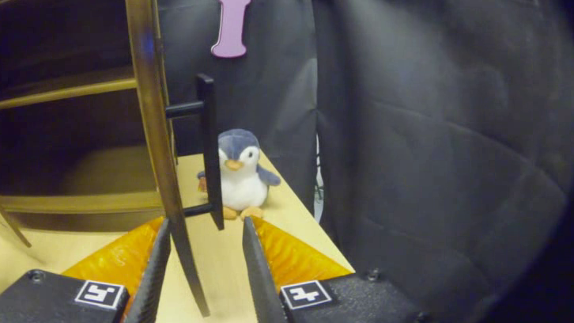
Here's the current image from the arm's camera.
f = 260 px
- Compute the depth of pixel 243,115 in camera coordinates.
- ~108.3 centimetres
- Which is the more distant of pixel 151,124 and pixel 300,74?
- pixel 300,74
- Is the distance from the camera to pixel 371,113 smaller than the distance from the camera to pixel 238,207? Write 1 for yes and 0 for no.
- 0
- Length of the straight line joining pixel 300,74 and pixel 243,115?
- ~33.0 centimetres
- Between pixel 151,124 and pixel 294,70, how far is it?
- ~103.0 centimetres
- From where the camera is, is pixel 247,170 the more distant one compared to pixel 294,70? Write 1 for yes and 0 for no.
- 0
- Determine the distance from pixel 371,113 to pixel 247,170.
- ~44.2 centimetres
